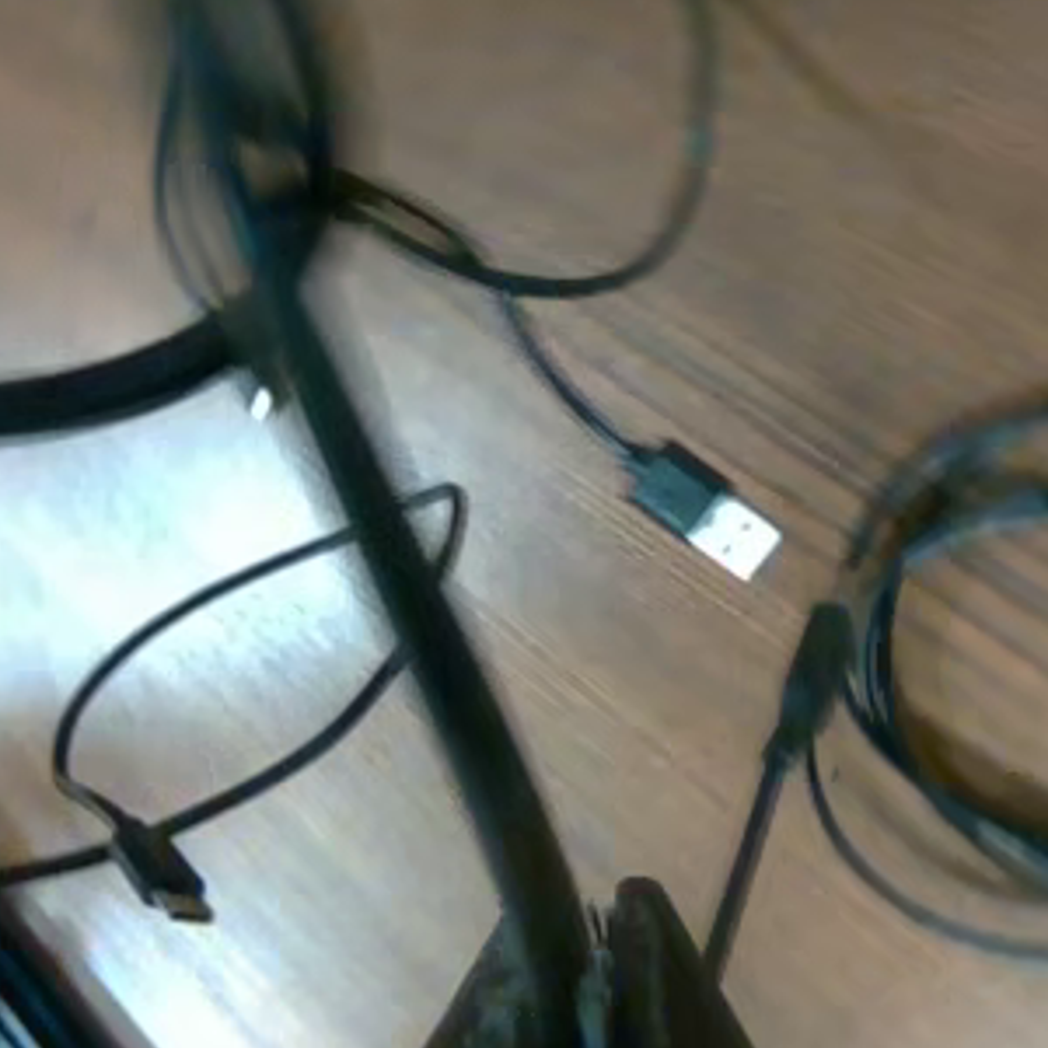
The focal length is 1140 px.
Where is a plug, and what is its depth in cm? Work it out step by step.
Location: (679, 487)
Edge pixels: (636, 459), (768, 557)
Size in the image = √((768 - 636)² + (557 - 459)²) = 164 px
Physical size ≈ 4.5 cm
Depth = focal length × physical size / size in the image = 1140 × 4.5 / 164 = 31.3 cm
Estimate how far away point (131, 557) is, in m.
0.424
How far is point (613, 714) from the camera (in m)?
0.313
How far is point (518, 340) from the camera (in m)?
0.327
